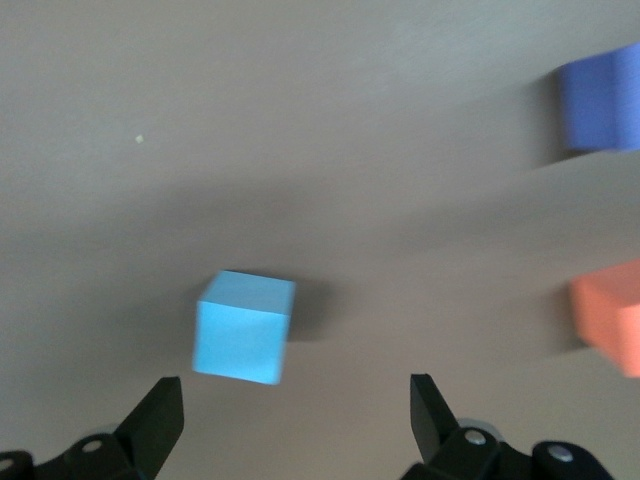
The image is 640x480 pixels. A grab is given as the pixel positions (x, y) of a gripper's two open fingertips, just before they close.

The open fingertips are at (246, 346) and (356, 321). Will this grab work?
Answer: No

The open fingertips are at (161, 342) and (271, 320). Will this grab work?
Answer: No

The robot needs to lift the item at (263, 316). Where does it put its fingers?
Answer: [[195, 314], [301, 331]]

